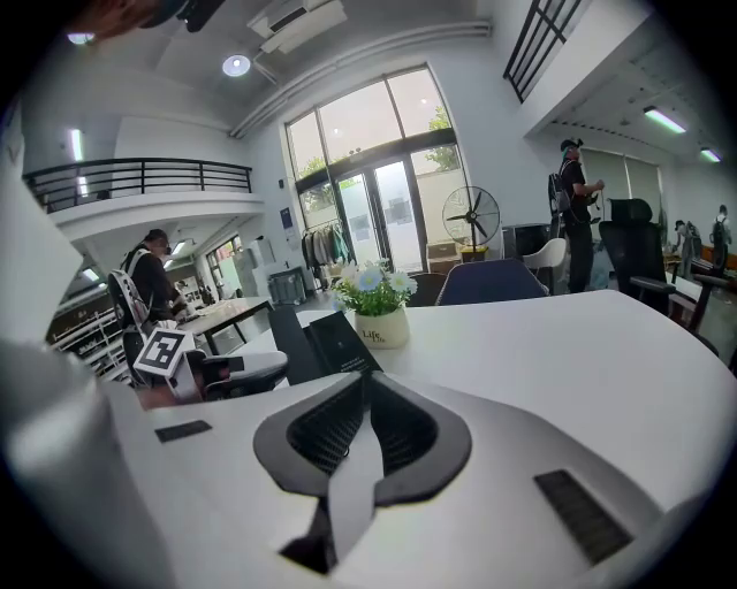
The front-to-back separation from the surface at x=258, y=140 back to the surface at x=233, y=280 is 1.7 meters.
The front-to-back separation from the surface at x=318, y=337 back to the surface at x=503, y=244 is 1.8 meters.
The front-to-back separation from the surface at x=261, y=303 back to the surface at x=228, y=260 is 3.6 meters.
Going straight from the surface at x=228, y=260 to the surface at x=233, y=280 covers 0.7 meters.
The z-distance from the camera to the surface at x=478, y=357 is 0.3 meters.
